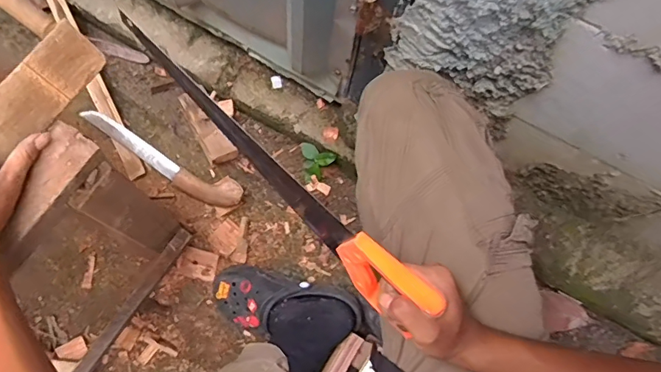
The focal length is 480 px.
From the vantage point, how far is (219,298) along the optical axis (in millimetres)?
792

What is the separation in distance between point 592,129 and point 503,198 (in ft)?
0.596

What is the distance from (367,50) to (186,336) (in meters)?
0.567

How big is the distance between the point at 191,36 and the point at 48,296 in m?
0.557

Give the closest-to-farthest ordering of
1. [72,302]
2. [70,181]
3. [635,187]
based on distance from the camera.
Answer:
[70,181]
[635,187]
[72,302]

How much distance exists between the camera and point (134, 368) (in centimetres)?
79.7

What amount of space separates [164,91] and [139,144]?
0.453ft

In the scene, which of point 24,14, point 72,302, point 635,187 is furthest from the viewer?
point 24,14

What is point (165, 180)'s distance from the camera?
0.892m

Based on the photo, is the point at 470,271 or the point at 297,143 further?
the point at 297,143

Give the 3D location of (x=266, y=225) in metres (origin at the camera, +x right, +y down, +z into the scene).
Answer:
(-0.122, 0.074, 0.887)

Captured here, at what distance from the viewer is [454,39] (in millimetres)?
587

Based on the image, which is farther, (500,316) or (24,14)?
(24,14)

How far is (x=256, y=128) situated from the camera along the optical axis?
0.947m

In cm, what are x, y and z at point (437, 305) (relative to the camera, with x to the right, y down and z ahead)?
(9.5, 10.8, 43.5)

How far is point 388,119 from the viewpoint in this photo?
541mm

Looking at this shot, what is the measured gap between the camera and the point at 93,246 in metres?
0.855

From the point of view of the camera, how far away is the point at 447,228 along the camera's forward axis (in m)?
0.516

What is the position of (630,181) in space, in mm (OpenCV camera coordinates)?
(402, -6, 677)

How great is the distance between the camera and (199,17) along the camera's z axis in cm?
88.8

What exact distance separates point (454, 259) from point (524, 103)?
0.259 metres

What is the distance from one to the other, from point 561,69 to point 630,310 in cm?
49.1

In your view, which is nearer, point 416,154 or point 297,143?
point 416,154
